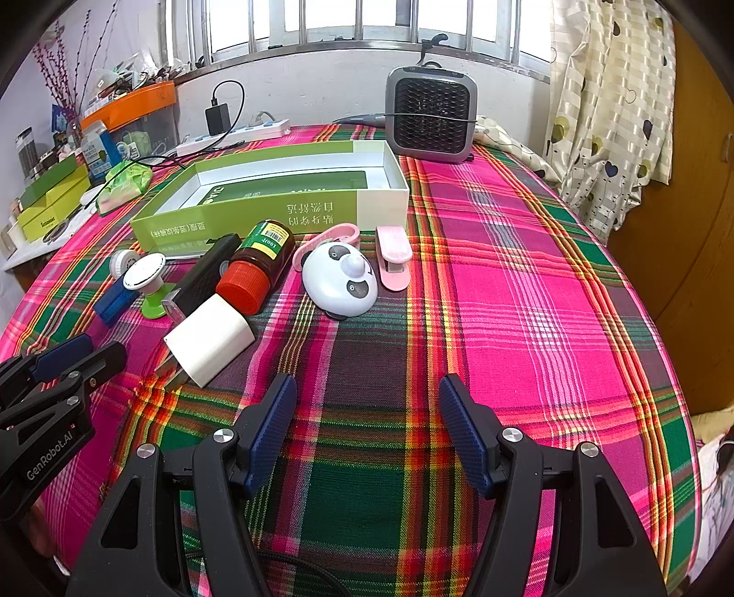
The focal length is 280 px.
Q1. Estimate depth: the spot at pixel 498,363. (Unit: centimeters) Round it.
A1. 13cm

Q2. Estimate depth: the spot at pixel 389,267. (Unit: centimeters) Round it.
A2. 16cm

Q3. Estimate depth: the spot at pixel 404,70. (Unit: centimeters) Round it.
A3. 25cm

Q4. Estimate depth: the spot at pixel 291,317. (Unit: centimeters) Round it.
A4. 15cm

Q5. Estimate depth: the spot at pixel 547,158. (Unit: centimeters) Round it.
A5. 50cm

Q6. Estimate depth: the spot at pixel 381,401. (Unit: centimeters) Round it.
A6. 12cm

